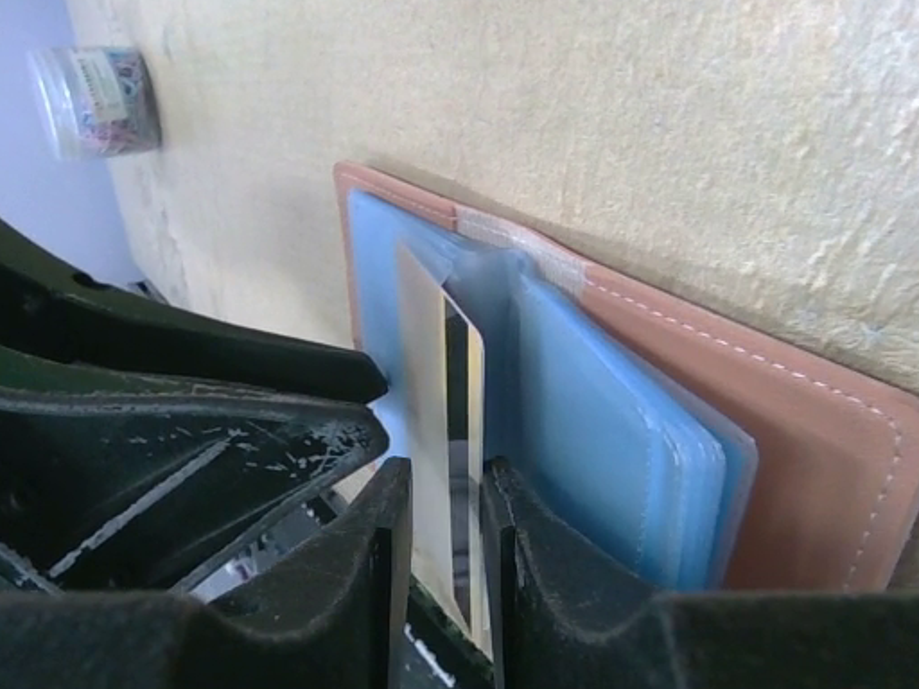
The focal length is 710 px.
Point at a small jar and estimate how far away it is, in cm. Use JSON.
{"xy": [90, 95], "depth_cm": 37.3}
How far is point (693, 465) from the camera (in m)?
0.10
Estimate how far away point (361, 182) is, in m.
0.19
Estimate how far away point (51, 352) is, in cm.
17.7
